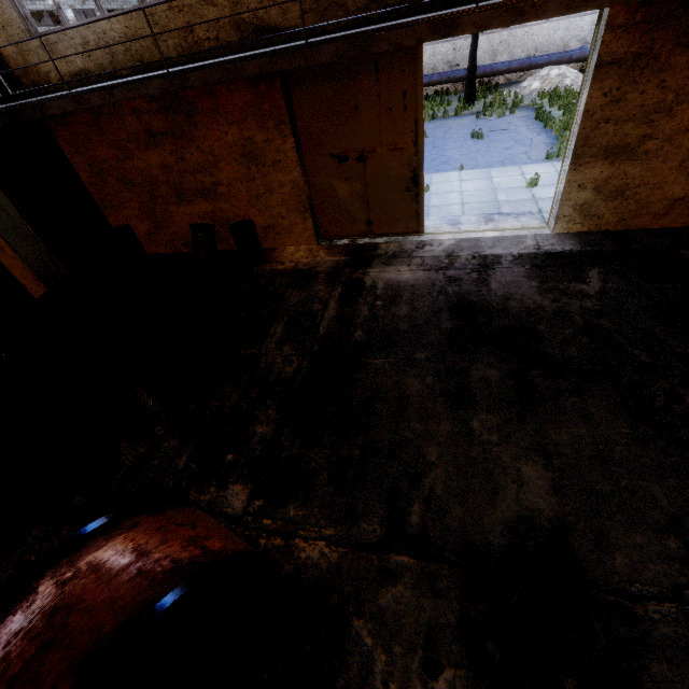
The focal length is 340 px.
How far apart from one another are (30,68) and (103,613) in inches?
435

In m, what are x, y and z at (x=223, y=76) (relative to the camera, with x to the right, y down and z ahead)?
(-1.73, -3.82, 4.92)

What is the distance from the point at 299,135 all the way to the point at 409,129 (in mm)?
2424

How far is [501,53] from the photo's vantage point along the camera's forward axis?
74.0ft

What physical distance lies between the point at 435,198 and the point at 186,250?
313 inches

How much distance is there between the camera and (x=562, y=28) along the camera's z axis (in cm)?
2122

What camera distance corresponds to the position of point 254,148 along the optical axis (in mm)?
7812

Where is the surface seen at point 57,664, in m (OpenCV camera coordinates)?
(-1.42, 1.59, 1.71)

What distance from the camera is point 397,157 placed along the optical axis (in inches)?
300

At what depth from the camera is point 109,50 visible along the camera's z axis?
707 centimetres

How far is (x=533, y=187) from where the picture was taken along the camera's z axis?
10617mm

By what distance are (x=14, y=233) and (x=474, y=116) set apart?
66.6ft

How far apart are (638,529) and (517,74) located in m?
29.3

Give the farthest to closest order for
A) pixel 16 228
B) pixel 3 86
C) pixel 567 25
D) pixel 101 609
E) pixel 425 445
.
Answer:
pixel 567 25
pixel 3 86
pixel 16 228
pixel 425 445
pixel 101 609

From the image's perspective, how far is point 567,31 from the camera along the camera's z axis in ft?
69.8

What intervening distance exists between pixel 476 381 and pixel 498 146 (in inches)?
513

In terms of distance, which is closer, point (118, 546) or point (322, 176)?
point (118, 546)

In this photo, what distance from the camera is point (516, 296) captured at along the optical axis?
637cm

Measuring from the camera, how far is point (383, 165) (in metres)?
7.79

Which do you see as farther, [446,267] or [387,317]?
[446,267]

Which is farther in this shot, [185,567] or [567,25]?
[567,25]

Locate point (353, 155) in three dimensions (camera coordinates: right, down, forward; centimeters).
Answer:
(21, -427, 778)

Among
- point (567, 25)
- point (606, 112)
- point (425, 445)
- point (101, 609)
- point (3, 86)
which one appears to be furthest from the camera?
point (567, 25)
